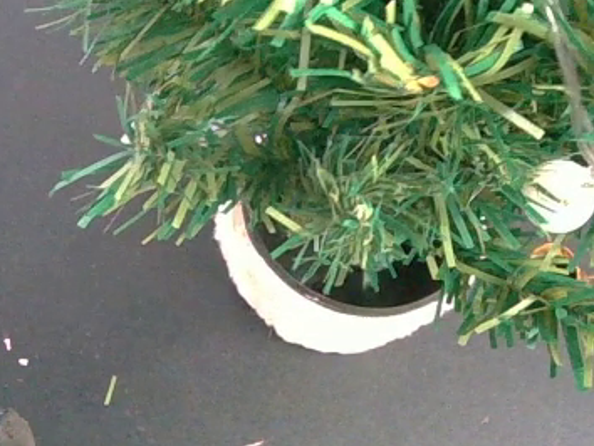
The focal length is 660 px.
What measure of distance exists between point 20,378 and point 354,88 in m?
0.224

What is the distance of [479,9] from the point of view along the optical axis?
0.336 ft

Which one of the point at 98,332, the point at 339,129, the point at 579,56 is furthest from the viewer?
the point at 98,332

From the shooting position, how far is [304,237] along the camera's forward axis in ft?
0.460

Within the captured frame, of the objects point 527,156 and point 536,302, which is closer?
point 527,156

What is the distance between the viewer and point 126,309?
297 mm

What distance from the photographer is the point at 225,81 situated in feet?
0.454

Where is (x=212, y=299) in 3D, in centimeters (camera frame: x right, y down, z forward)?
(-3.9, 3.5, 30.4)

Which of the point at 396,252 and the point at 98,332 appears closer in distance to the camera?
the point at 396,252

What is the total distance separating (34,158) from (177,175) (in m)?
0.198

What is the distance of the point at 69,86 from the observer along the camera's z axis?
34.7 cm

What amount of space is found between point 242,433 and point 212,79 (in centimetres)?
18.3

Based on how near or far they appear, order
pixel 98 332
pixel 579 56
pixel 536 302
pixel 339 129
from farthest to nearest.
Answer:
pixel 98 332 → pixel 536 302 → pixel 339 129 → pixel 579 56

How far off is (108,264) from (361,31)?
233mm

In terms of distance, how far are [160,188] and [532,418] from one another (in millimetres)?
227

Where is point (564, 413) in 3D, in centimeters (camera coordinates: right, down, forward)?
(12.5, 8.9, 30.4)

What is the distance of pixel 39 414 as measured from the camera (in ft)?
0.889

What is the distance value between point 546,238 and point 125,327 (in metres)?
0.193

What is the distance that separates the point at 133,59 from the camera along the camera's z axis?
6.30 inches

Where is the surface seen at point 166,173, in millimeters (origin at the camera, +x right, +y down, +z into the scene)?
(-29, -11, 150)

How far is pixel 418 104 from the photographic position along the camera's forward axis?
10.6 centimetres

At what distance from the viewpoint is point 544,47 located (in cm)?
10.0

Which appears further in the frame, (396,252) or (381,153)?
(396,252)
